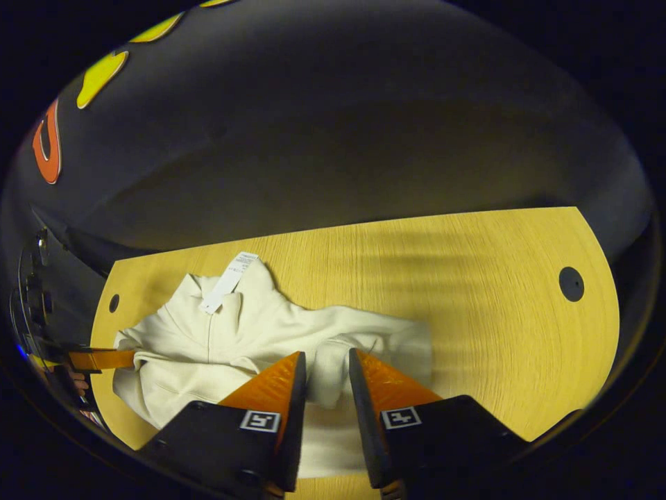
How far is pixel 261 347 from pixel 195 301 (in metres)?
0.14

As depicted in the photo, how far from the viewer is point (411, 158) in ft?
0.69

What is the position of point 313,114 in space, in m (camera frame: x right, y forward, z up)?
(-0.016, 0.171, 0.143)

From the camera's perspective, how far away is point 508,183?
8.47 inches

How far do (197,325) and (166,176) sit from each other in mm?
240

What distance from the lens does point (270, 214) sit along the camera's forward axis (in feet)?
1.02

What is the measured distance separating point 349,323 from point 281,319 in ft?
0.25

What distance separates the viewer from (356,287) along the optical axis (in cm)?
24.5

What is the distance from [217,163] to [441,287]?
1.002 feet

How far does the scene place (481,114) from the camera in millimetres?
142

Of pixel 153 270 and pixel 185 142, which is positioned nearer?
pixel 185 142

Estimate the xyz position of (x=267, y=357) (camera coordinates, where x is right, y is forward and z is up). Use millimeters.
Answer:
(-70, 205, -131)

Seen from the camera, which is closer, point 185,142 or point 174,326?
point 185,142

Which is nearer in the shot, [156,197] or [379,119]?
[379,119]

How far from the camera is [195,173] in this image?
0.23m

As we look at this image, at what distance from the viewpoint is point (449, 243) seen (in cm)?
25.2

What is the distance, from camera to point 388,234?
0.28 metres
